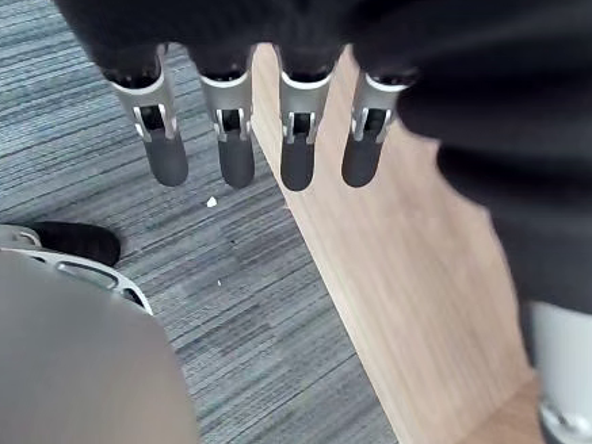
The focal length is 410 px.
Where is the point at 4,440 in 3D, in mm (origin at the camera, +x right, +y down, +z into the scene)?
(-68, 51, 90)

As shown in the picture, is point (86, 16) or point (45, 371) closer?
point (86, 16)

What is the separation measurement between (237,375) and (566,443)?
23.88 inches

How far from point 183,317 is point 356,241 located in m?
0.290

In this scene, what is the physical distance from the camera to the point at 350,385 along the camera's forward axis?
691 millimetres

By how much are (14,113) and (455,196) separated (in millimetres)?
674

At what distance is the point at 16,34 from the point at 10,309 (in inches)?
22.28

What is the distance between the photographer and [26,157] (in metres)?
0.536

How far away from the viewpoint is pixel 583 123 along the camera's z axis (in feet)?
0.130

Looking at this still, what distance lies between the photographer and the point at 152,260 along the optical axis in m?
0.583

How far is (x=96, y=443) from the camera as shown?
0.338ft

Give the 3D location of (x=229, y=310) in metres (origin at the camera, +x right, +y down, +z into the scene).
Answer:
(-0.103, 0.137, 0.621)

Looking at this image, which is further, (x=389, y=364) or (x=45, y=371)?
(x=389, y=364)

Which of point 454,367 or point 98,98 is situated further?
point 454,367

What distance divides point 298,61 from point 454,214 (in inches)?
25.57

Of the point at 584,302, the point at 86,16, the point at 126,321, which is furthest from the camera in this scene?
the point at 126,321

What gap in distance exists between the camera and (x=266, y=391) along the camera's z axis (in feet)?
2.067

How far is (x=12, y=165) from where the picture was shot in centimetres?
52.9

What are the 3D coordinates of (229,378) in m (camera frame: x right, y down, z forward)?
(-0.102, 0.240, 0.610)

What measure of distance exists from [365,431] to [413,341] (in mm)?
183

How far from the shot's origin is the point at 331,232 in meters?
0.635

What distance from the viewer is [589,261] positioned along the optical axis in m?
0.044

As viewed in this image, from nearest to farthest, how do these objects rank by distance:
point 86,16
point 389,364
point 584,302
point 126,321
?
point 584,302 < point 86,16 < point 126,321 < point 389,364
